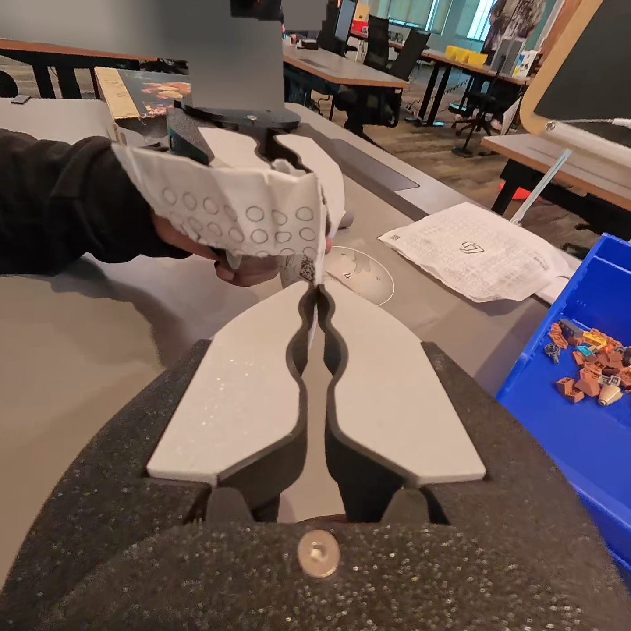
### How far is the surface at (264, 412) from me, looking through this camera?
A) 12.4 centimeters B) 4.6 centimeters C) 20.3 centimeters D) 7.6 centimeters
D

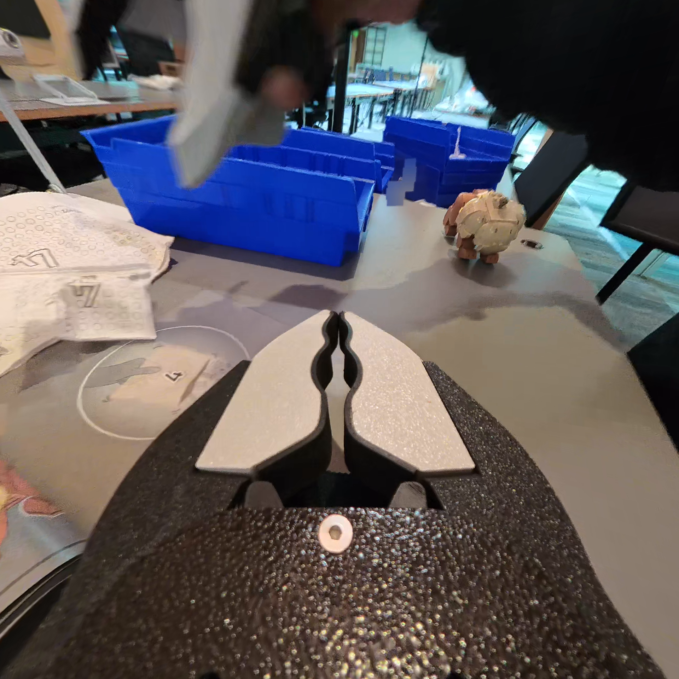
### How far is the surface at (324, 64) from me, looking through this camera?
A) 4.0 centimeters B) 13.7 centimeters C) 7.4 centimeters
B

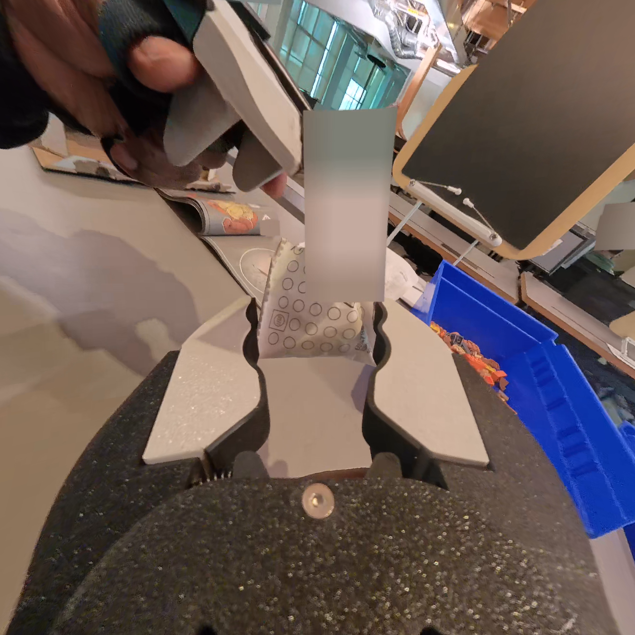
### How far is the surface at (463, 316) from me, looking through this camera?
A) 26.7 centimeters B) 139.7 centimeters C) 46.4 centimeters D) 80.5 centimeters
C

